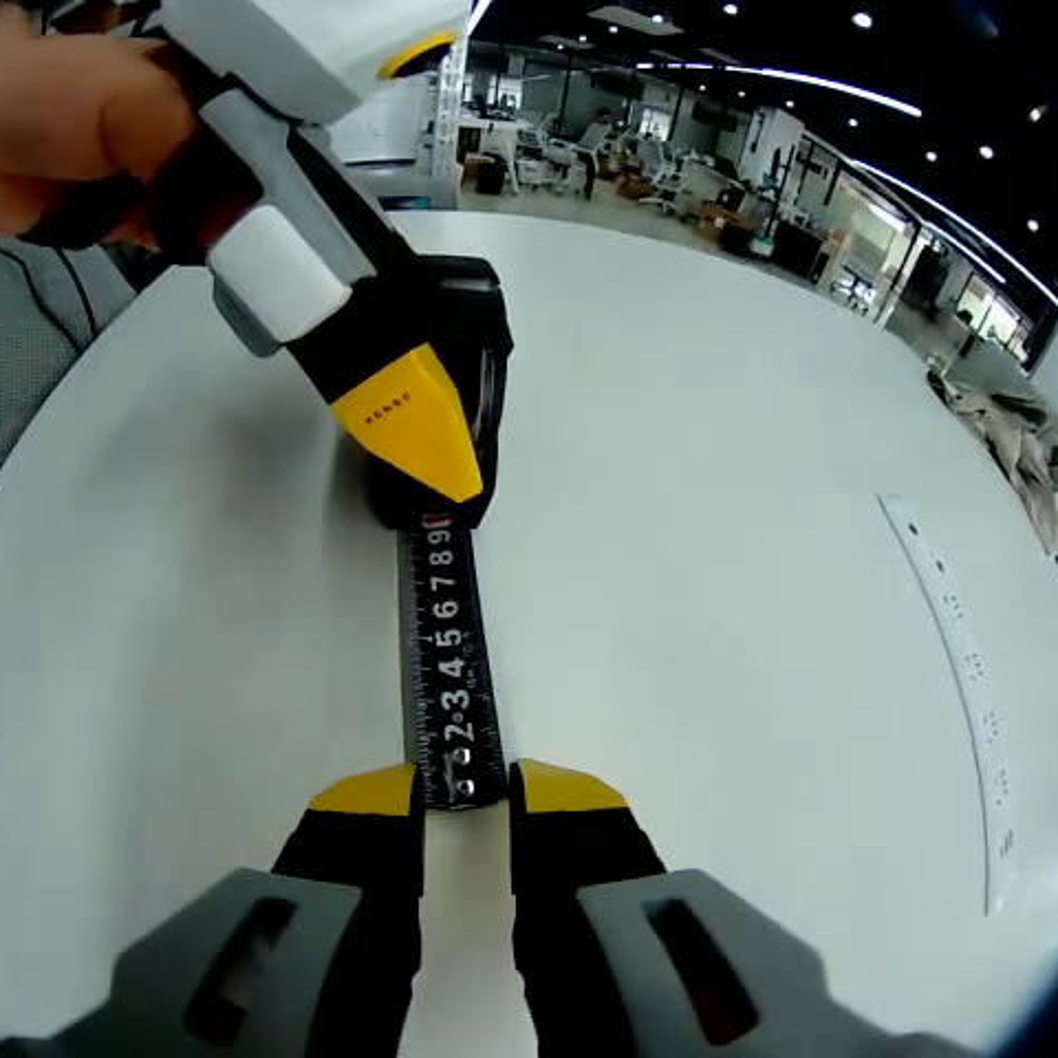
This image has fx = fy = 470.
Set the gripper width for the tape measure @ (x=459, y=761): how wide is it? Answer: Edge to edge, the tape measure @ (x=459, y=761) spans 23 millimeters.
